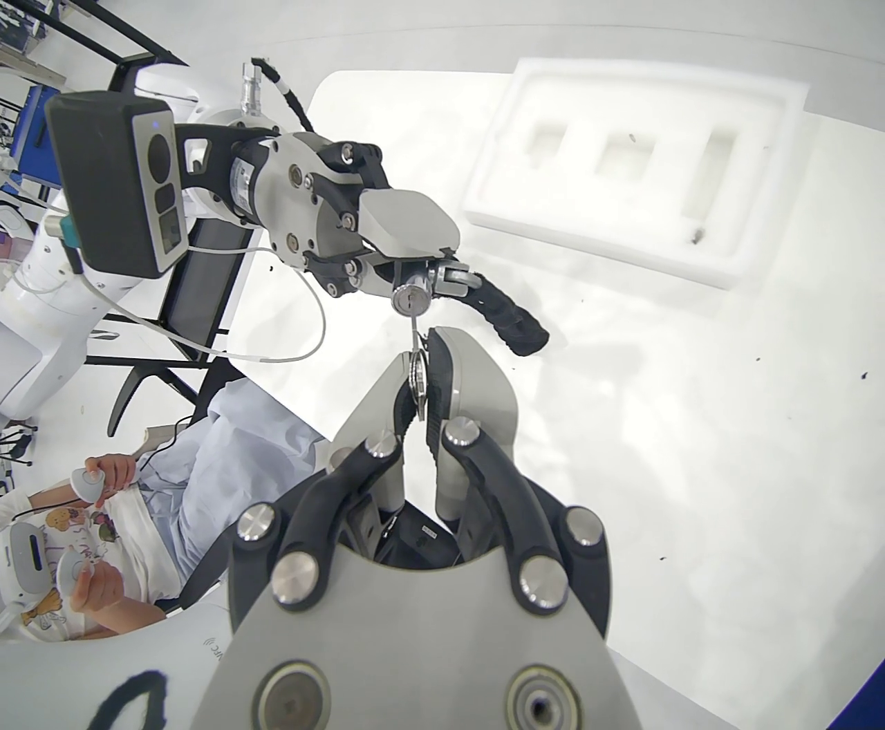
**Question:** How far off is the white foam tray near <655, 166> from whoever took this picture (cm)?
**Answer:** Roughly 33.5 centimeters.

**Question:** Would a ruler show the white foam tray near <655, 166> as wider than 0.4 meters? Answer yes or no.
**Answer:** No.

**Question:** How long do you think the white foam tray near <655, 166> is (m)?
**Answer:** Roughly 0.313 meters.

